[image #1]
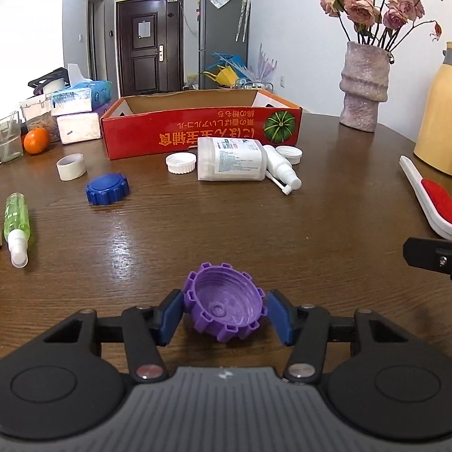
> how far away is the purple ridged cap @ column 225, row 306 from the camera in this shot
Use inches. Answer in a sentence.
The camera sees the purple ridged cap @ column 225, row 306 at a depth of 6.4 in.
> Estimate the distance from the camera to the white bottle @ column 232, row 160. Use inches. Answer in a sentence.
The white bottle @ column 232, row 160 is at a depth of 11.7 in.
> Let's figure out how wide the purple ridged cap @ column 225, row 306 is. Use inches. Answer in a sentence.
From the image, the width of the purple ridged cap @ column 225, row 306 is estimated at 2.0 in.
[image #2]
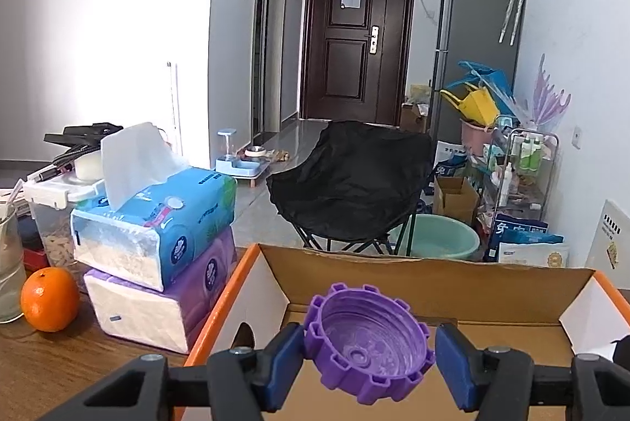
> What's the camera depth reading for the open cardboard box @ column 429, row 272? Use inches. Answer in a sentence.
In this image, the depth of the open cardboard box @ column 429, row 272 is roughly 14.2 in.
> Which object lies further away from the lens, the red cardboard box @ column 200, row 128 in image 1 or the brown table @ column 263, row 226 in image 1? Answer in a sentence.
Between the red cardboard box @ column 200, row 128 in image 1 and the brown table @ column 263, row 226 in image 1, the more distant from the lens is the red cardboard box.
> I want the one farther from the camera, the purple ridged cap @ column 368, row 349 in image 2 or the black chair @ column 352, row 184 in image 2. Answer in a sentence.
Between the purple ridged cap @ column 368, row 349 in image 2 and the black chair @ column 352, row 184 in image 2, the more distant from the lens is the black chair.
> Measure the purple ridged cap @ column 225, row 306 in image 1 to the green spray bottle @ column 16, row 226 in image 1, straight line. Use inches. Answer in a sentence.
The estimated distance from the green spray bottle @ column 16, row 226 in image 1 to the purple ridged cap @ column 225, row 306 in image 1 is 9.0 in.
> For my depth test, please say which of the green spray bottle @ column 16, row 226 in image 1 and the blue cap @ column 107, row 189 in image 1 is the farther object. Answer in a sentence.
Between the green spray bottle @ column 16, row 226 in image 1 and the blue cap @ column 107, row 189 in image 1, the object deeper in the scene is the blue cap.
